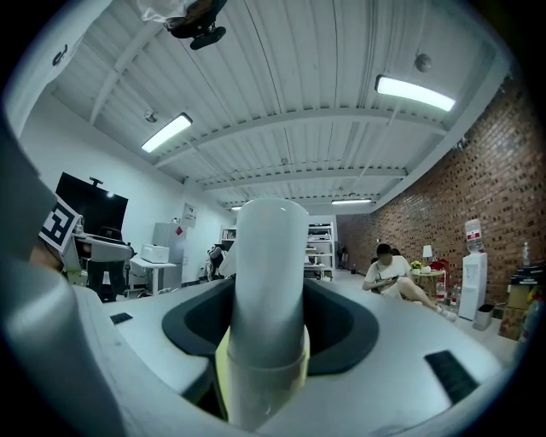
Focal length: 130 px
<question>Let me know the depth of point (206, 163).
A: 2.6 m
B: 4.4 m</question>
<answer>A</answer>
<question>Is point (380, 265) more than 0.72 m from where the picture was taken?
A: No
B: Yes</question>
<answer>B</answer>
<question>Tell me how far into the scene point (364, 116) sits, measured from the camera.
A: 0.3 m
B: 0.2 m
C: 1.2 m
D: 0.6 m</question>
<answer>C</answer>
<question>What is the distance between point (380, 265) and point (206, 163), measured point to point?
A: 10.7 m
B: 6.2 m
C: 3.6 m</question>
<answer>C</answer>
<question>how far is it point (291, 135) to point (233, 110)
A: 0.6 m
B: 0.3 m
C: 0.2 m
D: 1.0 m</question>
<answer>D</answer>
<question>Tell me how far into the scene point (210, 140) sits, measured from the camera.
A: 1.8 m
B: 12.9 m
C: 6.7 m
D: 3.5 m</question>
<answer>A</answer>
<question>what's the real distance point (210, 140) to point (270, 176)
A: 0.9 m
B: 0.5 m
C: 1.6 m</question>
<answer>C</answer>
